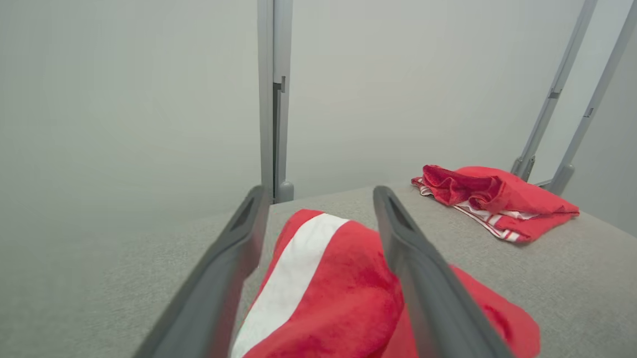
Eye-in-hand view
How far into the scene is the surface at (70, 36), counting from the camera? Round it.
41 cm.

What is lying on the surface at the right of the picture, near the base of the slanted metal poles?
A crumpled red cloth or garment

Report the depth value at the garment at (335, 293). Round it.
18 cm.

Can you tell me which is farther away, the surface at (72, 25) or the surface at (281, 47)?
The surface at (281, 47).

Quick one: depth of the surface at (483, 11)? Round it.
69 cm.

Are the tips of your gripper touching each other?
No, there is a gap between the tips.

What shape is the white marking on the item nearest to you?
A long stripe

